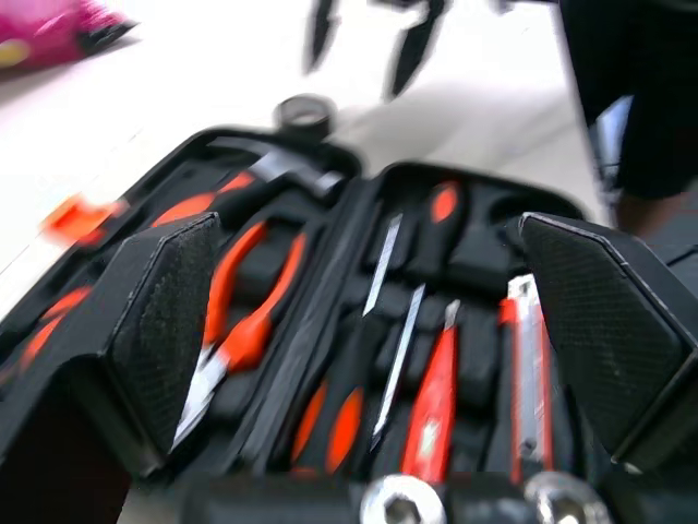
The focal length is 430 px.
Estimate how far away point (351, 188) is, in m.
0.28
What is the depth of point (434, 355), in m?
0.21
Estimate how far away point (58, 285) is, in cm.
22.6
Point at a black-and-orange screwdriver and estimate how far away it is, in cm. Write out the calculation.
Position in the image: (425, 459)
Edge pixels: (419, 388), (455, 393)
Span in the image = sqrt((455 - 419)^2 + (393 - 388)^2) = 36 px
Physical span ≈ 1.6 cm
Distance from the camera = focal length * physical span / span in the image = 430 * 1.6 / 36 = 19.1 cm
